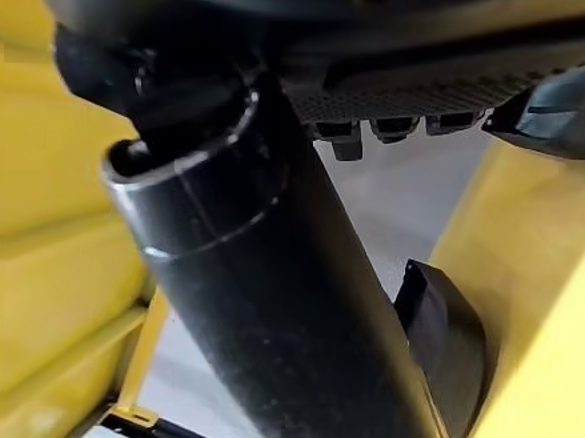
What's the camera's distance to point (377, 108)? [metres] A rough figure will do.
0.07
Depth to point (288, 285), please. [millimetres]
59
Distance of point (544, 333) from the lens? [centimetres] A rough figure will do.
23
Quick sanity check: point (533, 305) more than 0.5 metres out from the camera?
no
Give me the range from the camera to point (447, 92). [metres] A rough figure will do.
0.07
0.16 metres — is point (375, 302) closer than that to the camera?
yes
